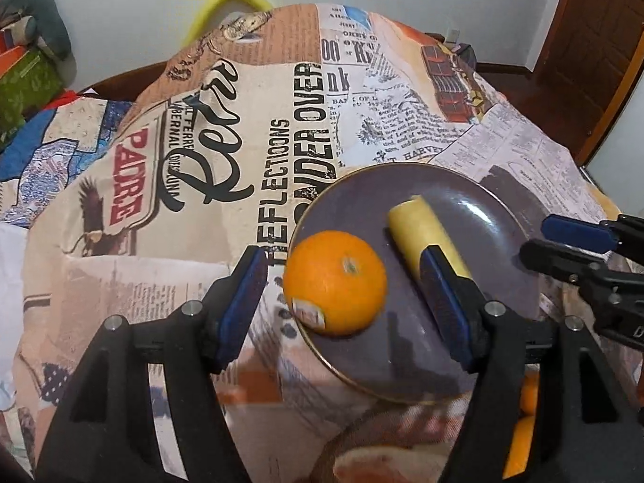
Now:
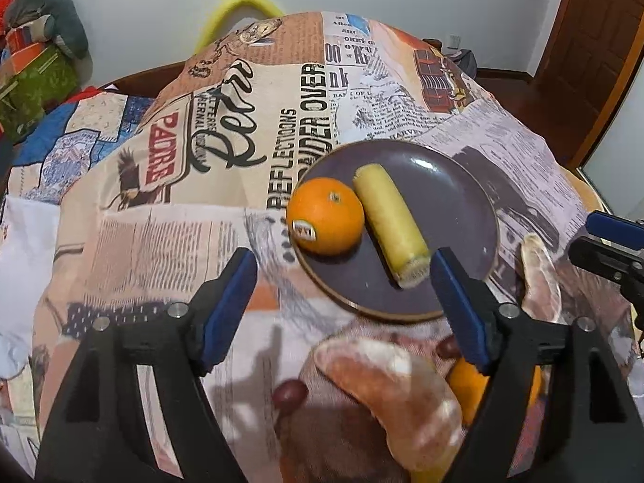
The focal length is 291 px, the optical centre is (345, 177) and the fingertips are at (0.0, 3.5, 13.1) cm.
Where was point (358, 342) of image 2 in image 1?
[388, 457]
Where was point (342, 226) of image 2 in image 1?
[358, 304]
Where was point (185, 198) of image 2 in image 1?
[154, 251]
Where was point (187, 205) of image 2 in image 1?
[158, 260]
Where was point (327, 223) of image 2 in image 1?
[339, 303]
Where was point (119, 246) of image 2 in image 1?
[85, 305]
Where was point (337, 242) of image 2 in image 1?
[352, 322]
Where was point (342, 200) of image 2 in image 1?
[360, 269]
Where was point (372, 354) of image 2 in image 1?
[406, 471]
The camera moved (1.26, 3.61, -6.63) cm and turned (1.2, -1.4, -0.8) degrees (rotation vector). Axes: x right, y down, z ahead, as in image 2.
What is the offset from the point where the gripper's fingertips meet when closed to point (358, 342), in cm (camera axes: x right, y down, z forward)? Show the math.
Same point in image 1: (388, 457)
Lens distortion: too large to triangulate
Depth by eye ≈ 14.8 cm
Right of the camera ≈ 0.7 cm
Down from the camera ≈ 9.5 cm
Offset = (right, down, depth) - fingertips = (0.7, 9.5, 14.8) - (0.0, 3.5, 13.1) = (0.7, 6.0, 1.7) cm
Would the fingertips close on that exact spot? no
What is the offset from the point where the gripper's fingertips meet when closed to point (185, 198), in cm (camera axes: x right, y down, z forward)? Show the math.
Same point in image 1: (154, 251)
Lens distortion: too large to triangulate
Depth by eye ≈ 25.0 cm
Right of the camera ≈ -15.4 cm
Down from the camera ≈ 2.1 cm
Offset = (right, down, depth) - fingertips = (-15.4, 2.1, 25.0) - (0.0, 3.5, 13.1) = (-15.4, -1.4, 11.9) cm
Would the fingertips close on that exact spot? no
